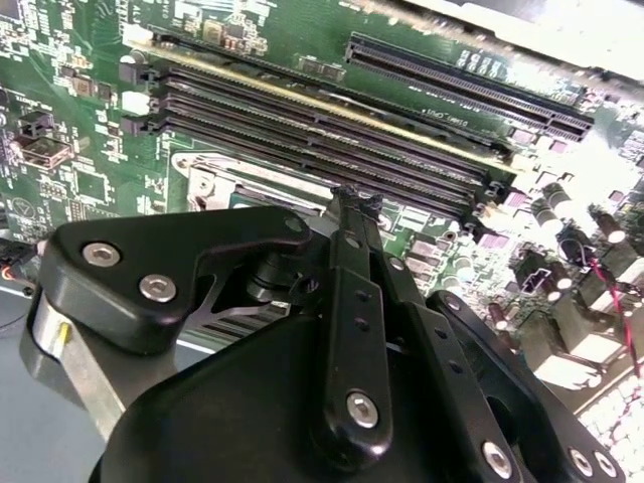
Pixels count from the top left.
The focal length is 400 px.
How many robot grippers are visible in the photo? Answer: There is one robot gripper.
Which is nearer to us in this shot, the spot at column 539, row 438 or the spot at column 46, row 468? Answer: the spot at column 539, row 438
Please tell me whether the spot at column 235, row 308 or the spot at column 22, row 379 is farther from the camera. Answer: the spot at column 22, row 379
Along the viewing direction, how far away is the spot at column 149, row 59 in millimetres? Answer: 147 millimetres
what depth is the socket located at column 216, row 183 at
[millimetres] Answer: 176 millimetres
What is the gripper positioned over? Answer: It is over a green computer circuit board with slots and electronic components.
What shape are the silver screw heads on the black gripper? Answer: Round
